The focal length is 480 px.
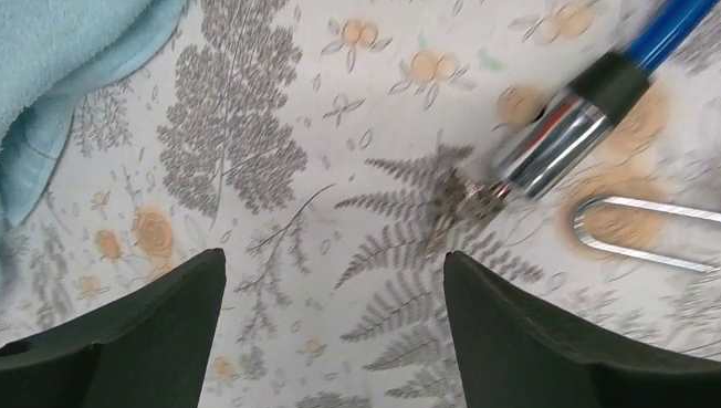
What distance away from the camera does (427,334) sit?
0.237 meters

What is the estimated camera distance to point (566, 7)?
18.6 cm

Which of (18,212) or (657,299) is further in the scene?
(18,212)

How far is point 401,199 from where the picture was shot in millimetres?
225

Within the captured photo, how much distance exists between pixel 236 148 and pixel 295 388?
0.139 meters

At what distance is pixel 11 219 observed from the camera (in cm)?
30.4

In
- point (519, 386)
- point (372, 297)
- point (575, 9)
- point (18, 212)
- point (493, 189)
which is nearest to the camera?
point (519, 386)

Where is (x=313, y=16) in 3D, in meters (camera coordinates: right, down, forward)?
(-0.022, -0.087, 0.218)

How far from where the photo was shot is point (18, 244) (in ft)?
1.044

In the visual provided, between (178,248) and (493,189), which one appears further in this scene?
(178,248)

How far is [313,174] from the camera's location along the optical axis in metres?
0.236

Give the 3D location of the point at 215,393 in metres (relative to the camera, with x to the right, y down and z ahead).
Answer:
(-0.090, 0.117, 0.291)

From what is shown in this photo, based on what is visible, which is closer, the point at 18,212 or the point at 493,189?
the point at 493,189

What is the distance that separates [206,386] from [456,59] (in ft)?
0.786

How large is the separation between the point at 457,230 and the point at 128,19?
19.0cm

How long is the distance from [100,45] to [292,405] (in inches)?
8.68

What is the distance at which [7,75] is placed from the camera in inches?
9.08

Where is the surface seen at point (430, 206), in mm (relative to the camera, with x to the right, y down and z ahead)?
(32, 1, 221)

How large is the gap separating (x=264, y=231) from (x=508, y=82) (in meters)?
0.141

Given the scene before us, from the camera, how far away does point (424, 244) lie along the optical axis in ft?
0.743

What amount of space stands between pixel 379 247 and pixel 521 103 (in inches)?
3.62

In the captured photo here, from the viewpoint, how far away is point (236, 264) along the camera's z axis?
0.264 m

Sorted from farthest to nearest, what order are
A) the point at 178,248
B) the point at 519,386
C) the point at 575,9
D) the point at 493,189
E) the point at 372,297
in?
the point at 178,248 → the point at 372,297 → the point at 493,189 → the point at 575,9 → the point at 519,386
